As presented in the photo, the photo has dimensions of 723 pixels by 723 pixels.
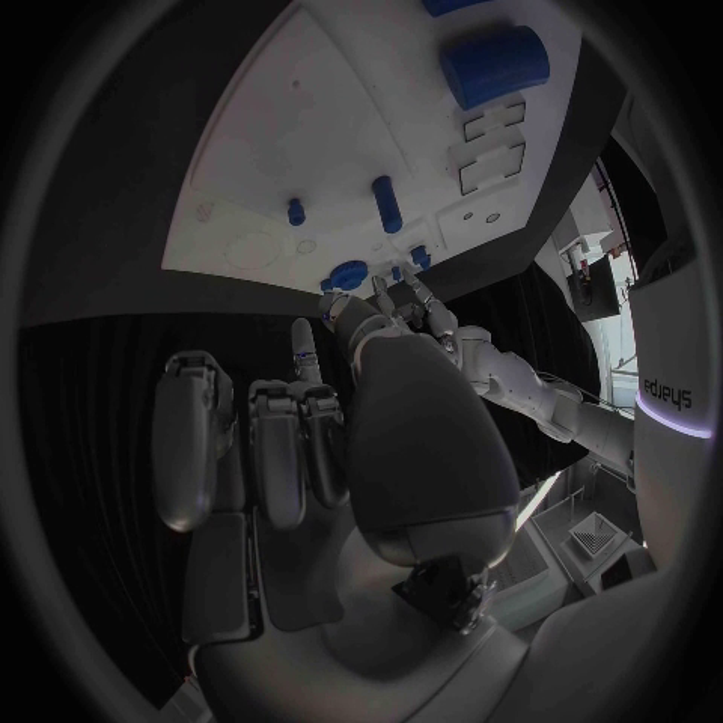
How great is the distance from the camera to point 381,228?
22.4 cm

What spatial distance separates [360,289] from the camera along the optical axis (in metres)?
0.397

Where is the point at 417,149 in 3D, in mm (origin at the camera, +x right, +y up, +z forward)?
(51, 139, 128)

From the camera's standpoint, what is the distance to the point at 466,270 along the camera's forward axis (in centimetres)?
45.5

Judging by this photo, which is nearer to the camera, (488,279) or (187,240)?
(187,240)

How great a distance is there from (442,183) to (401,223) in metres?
0.087

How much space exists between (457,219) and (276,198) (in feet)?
0.723

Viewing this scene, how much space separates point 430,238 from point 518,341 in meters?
1.279

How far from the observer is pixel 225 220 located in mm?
139

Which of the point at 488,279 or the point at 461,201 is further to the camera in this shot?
the point at 488,279

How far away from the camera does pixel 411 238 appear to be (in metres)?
0.255

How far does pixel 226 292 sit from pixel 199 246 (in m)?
0.103

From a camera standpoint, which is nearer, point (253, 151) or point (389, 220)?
point (253, 151)

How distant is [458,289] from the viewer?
61.8 centimetres

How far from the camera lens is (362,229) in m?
0.219

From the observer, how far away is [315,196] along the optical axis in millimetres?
139

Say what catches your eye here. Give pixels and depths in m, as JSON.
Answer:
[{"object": "board", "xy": [332, 136], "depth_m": 0.096}]

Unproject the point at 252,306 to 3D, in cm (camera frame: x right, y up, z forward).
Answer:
(-17.8, 7.4, 31.5)
